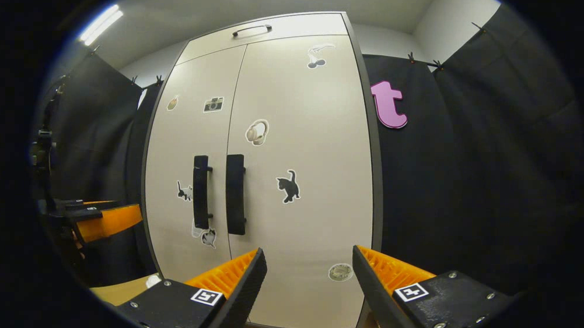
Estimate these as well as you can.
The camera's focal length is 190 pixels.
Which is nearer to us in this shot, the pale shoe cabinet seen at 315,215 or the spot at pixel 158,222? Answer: the pale shoe cabinet seen at 315,215
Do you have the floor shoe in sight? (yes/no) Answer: no
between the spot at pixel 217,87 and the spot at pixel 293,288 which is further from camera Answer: the spot at pixel 217,87
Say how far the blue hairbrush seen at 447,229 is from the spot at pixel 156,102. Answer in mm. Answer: I can't spot any blue hairbrush.
